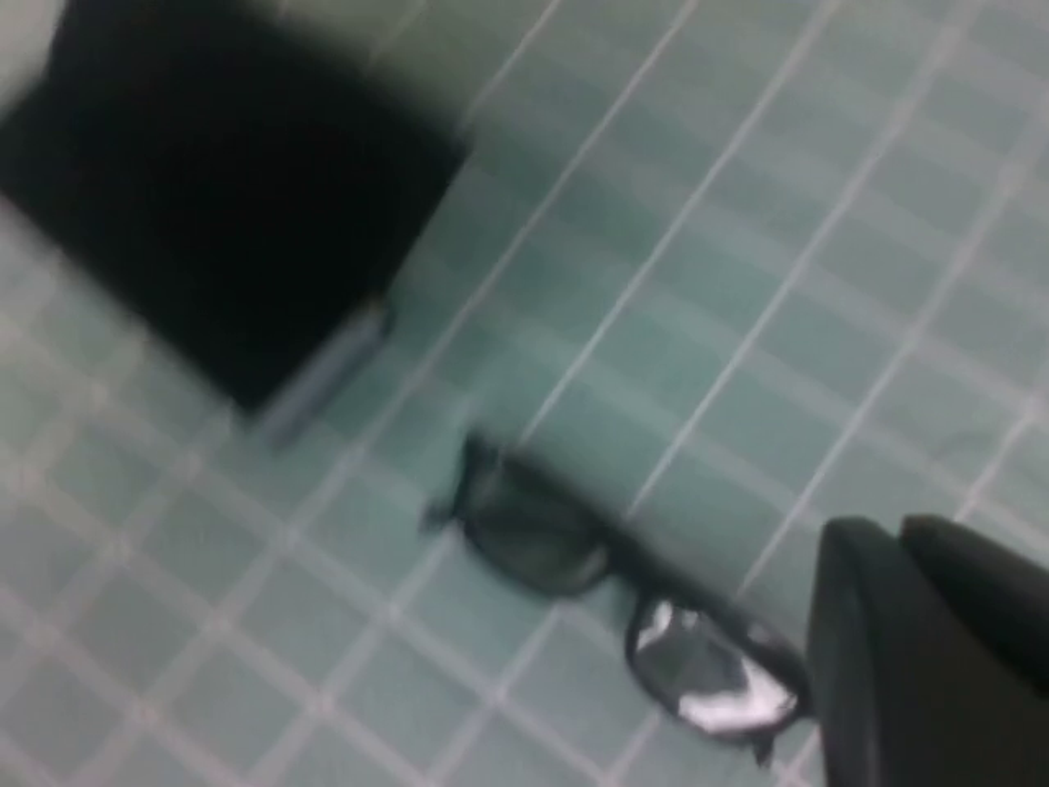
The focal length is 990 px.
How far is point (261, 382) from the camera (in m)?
0.353
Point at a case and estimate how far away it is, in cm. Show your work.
Location: (231, 197)
Edge pixels: (40, 79), (387, 294)
Apparent size = √((387 − 40)² + (294 − 79)²) = 408 px
True size ≈ 16.2 cm
Depth = focal length × true size ÷ apparent size = 990 × 16.2 ÷ 408 = 39.3 cm
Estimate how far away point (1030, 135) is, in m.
0.410
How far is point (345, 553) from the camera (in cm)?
37.3
